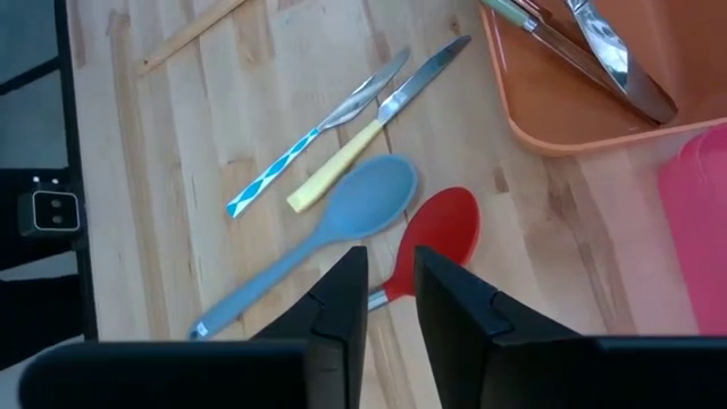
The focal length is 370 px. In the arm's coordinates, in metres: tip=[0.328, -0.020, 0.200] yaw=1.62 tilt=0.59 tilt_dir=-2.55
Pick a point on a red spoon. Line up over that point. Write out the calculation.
Red spoon: at (437, 232)
Spot straight below the gripper: (459, 258)
Gap right in the image ≈ -0.013 m
Gap up in the image ≈ 0.021 m
Image right, in the arm's axes = (cos(yaw), sin(yaw)) = (cos(1.62), sin(1.62)) = (-0.049, 0.999)
Image up, in the arm's axes = (-sin(yaw), cos(yaw)) = (-0.999, -0.049)
Move = gap right · image right + gap up · image up = -0.013 · (-0.049, 0.999) + 0.021 · (-0.999, -0.049) = (-0.020, -0.014) m
New position = tip + move = (0.328, -0.020) + (-0.020, -0.014) = (0.308, -0.034) m
Length of the move = √((-0.020)² + (-0.014)²) = 0.024 m
Lined up to begin with (within 0.02 m)? 0.024 ≥ 0.02, so no
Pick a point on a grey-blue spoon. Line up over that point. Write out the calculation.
Grey-blue spoon: at (342, 222)
Spot straight below the gripper: (459, 258)
Gap right in the image ≈ -0.095 m
Gap up in the image ≈ 0.032 m
Image right, in the arm's axes = (cos(yaw), sin(yaw)) = (cos(1.62), sin(1.62)) = (-0.049, 0.999)
Image up, in the arm's axes = (-sin(yaw), cos(yaw)) = (-0.999, -0.049)
Move = gap right · image right + gap up · image up = -0.095 · (-0.049, 0.999) + 0.032 · (-0.999, -0.049) = (-0.027, -0.096) m
New position = tip + move = (0.328, -0.020) + (-0.027, -0.096) = (0.301, -0.116) m
Length of the move = √((-0.027)² + (-0.096)²) = 0.100 m
Lined up to begin with (within 0.02 m)? 0.100 ≥ 0.02, so no
